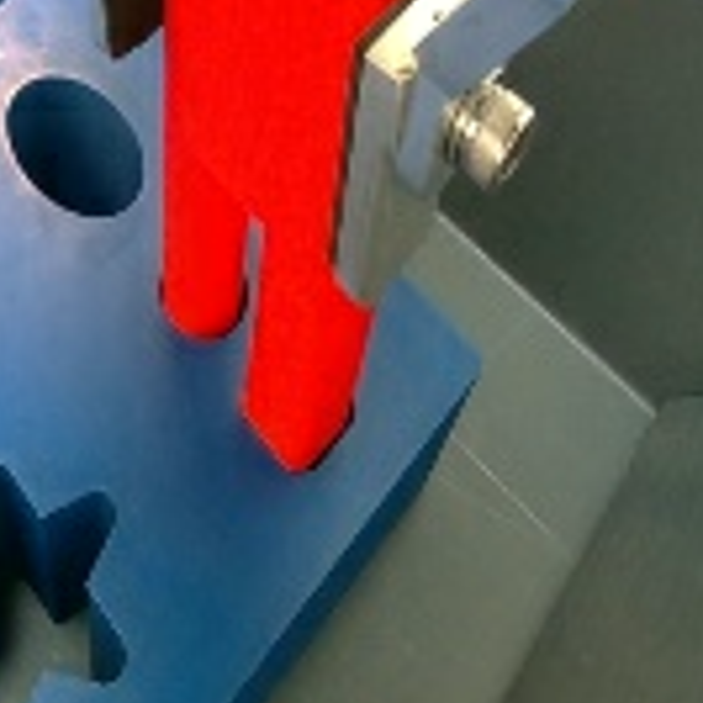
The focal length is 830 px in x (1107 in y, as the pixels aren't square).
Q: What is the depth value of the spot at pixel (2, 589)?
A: Approximately 8.2in.
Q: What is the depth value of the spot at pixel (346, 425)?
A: Approximately 7.8in.
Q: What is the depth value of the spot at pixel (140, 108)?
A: Approximately 9.0in.
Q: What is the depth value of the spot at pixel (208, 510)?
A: Approximately 7.2in.
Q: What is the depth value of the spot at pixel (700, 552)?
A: Approximately 9.1in.
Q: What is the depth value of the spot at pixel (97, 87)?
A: Approximately 9.0in.
